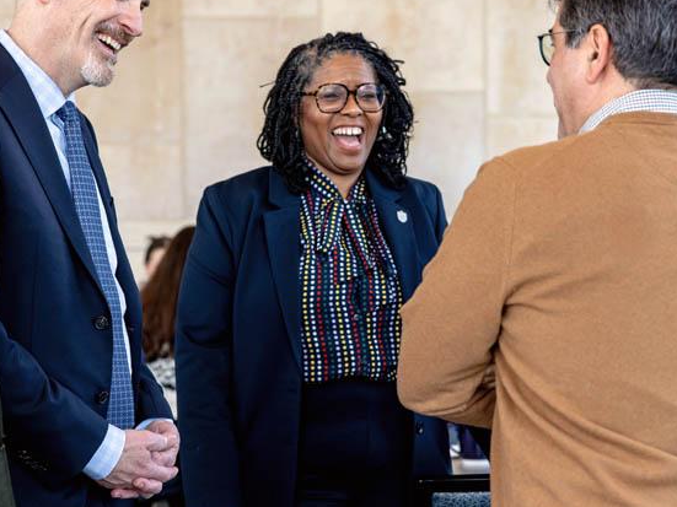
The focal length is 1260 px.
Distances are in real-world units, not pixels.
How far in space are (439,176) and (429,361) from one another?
474 cm

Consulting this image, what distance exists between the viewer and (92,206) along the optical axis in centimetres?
225

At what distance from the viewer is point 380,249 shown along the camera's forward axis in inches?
106

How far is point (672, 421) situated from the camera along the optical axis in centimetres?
155

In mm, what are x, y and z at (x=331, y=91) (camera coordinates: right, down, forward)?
(-16, -357, 2787)

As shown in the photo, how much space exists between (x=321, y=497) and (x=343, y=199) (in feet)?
2.14

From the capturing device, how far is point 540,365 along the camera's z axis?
1.59 meters

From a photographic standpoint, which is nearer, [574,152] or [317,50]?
[574,152]

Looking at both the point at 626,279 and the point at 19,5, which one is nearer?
the point at 626,279

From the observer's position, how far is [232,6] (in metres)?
6.24

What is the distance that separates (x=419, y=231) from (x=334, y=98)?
13.7 inches

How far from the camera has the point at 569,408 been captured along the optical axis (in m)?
1.57

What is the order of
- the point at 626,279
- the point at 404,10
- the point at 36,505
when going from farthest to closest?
1. the point at 404,10
2. the point at 36,505
3. the point at 626,279

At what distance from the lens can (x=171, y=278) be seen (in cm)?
484

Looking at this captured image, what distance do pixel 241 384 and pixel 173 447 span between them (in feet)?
1.41

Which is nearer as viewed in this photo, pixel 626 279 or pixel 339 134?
pixel 626 279

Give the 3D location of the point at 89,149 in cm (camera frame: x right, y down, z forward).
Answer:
(-46, -19, 233)

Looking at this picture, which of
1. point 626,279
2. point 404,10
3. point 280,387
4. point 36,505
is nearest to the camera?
point 626,279

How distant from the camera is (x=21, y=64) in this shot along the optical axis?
2195mm

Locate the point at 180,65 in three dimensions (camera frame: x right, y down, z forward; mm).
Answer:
(-783, -929, 6265)

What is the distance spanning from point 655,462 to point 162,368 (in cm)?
337

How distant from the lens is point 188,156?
6.28 meters

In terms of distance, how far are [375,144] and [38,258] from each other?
42.0 inches
